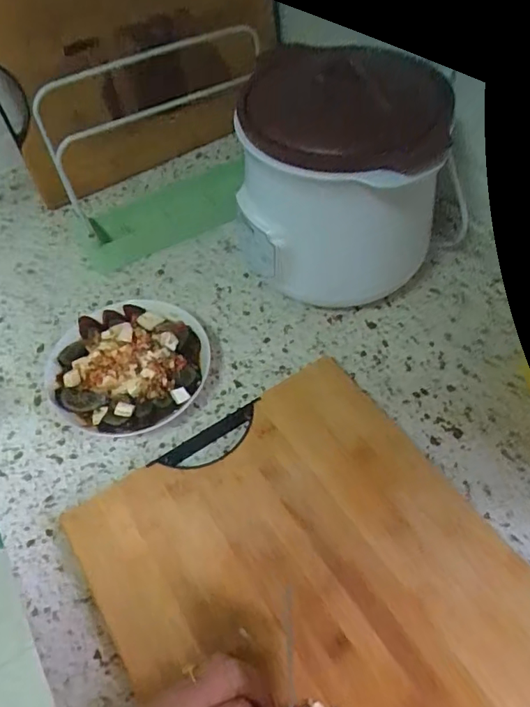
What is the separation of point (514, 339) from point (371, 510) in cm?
25.3

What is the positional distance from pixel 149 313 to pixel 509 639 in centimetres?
44.2

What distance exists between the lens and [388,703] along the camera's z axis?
369mm

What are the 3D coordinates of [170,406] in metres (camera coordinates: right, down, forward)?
(-0.092, 0.052, 0.519)

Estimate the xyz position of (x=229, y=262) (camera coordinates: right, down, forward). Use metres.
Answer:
(-0.045, -0.115, 0.673)

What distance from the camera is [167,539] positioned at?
453mm

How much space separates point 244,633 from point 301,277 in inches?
13.16

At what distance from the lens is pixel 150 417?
51.6 cm

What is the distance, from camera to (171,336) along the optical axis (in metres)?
0.562

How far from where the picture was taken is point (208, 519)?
0.451 meters

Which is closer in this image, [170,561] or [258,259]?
[170,561]

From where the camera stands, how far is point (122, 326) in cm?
56.8

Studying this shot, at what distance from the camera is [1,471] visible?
51.8 centimetres

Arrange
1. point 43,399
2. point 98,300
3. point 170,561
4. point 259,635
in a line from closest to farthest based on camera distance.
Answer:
point 259,635, point 170,561, point 43,399, point 98,300

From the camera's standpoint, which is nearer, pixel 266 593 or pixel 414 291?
pixel 266 593

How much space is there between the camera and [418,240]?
53.7 cm

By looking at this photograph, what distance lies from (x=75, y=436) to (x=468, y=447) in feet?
1.262

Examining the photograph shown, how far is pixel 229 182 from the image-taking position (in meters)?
0.746

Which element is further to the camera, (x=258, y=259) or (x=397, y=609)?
(x=258, y=259)

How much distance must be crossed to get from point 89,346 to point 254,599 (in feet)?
1.005

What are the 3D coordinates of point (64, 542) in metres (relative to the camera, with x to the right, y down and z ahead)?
(-0.178, 0.167, 0.471)

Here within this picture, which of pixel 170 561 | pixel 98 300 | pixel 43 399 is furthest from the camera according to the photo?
pixel 98 300

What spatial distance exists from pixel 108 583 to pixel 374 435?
10.33 inches
